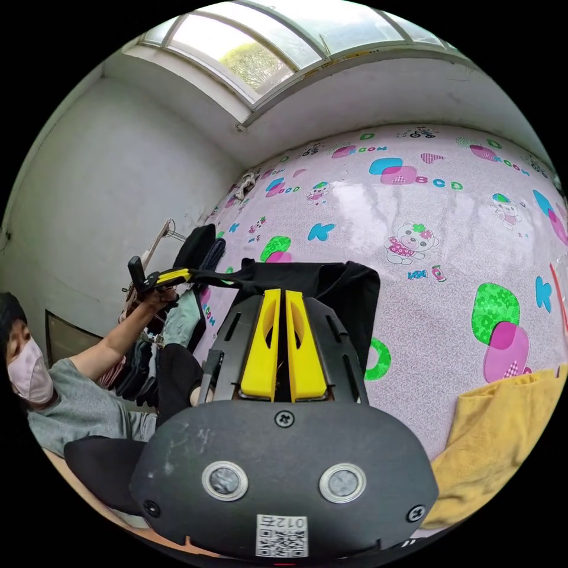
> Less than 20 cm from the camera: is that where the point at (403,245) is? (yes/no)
No.
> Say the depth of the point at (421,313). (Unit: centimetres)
Around 45.7 cm.
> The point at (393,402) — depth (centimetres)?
Around 40.7 cm.
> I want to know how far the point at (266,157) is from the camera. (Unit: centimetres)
Around 205.7 cm.
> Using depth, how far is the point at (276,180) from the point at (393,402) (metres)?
Around 1.991 m.
